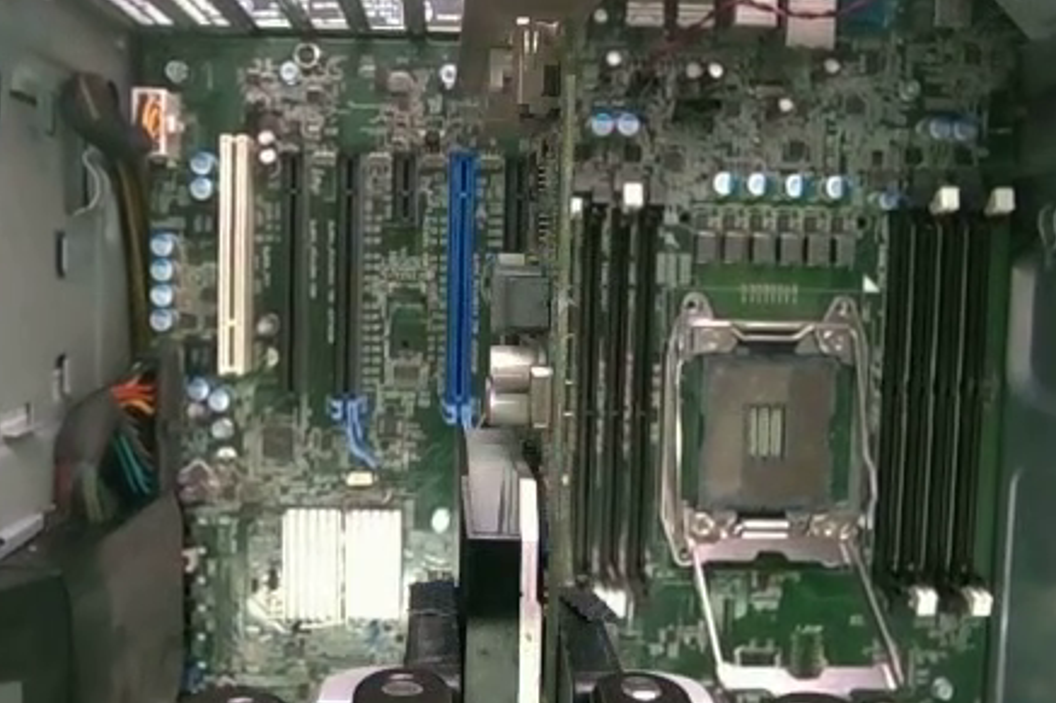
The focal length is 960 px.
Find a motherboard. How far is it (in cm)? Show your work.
Pixel: (776, 245)
Opposite edges: (157, 338), (998, 364)
Size in the image = √((998 - 157)² + (364 - 338)²) = 841 px
Actual size ≈ 31.5 cm
Depth = focal length × actual size / size in the image = 960 × 31.5 / 841 = 36.0 cm
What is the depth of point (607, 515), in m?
0.356
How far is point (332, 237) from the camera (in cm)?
35.2
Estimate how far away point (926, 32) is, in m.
0.349
